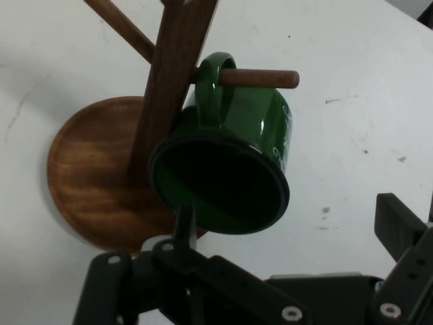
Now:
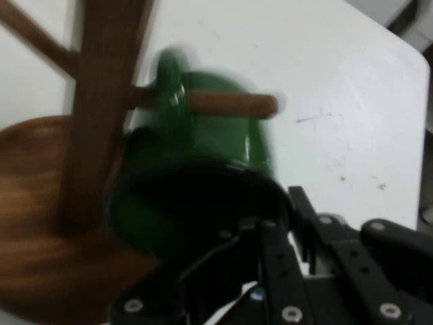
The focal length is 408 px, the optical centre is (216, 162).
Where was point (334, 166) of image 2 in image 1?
[358, 141]
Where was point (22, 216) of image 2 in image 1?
[102, 171]
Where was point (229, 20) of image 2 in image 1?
[265, 14]
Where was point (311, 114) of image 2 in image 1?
[338, 96]
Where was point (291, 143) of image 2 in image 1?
[319, 121]
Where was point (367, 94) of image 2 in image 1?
[392, 77]
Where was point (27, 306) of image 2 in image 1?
[108, 236]
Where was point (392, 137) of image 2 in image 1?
[414, 117]
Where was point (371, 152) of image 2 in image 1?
[393, 129]
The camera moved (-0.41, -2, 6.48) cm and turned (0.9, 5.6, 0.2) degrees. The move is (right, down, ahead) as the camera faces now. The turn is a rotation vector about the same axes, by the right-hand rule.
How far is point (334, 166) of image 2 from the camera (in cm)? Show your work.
In image 1: (358, 141)
Lens distortion: small
Corrected for the turn = (358, 141) rotated by (-0.9, -5.6, -0.2) degrees = (314, 148)
Disparity in x = 314 - 334 = -20 px
Pixels from centre = 314 - 216 = 98 px
Depth = (focal length · move right - pixels from centre · move ahead) / disparity = (408 · (-0.41) - 98 · 6.48) / (-20) = (-167.28 - 635.04) / (-20) = -802.32 / (-20) = 40.1 cm
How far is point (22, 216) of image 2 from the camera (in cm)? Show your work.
In image 1: (102, 171)
Lens distortion: small
Corrected for the turn = (102, 171) rotated by (-0.9, -5.6, -0.2) degrees = (58, 178)
Disparity in y = 178 - 216 = -38 px
Pixels from centre = 178 - 162 = 16 px
Depth = (focal length · move down - pixels from centre · move ahead) / disparity = (408 · (-2) - 16 · 6.48) / (-38) = (-816 - 103.68) / (-38) = -919.68 / (-38) = 24.2 cm
